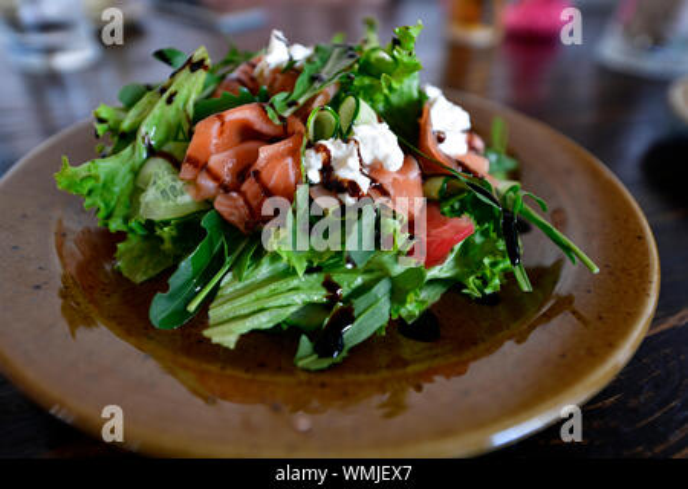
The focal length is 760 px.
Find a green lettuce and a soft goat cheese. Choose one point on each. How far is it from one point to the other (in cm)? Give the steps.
Green lettuce: at (129, 161), depth ≈ 29.5 cm
Soft goat cheese: at (356, 156), depth ≈ 27.3 cm
Difference in the image plane ≈ 8.8 cm
Depth difference = 29.5 - 27.3 = 2.2 cm
Straight-line distance = sqrt(difference in the image plane^2 + depth difference^2) = sqrt(8.8^2 + 2.2^2) = 9.1 cm
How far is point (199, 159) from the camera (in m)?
0.283
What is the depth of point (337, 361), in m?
0.254
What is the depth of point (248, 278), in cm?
26.9
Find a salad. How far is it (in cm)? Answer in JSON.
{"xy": [308, 191], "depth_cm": 27.1}
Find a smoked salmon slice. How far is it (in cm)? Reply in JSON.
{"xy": [243, 162], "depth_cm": 29.0}
